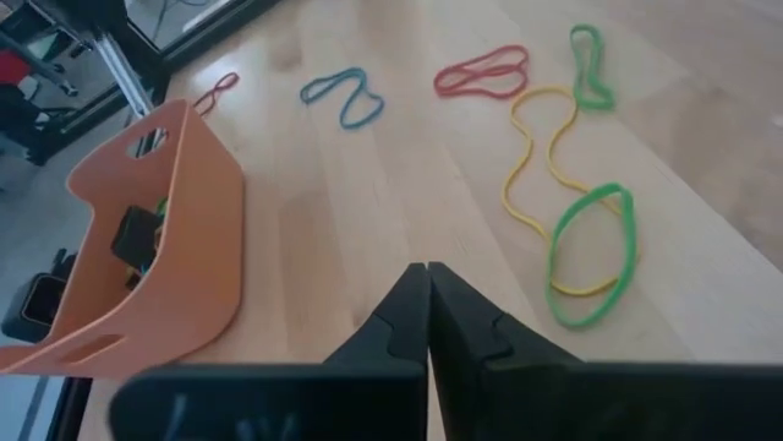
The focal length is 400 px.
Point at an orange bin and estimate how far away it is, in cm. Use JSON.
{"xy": [124, 330], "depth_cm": 21.9}
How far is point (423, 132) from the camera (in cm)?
29.3
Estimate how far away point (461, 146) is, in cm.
26.9
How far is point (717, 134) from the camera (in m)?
0.197
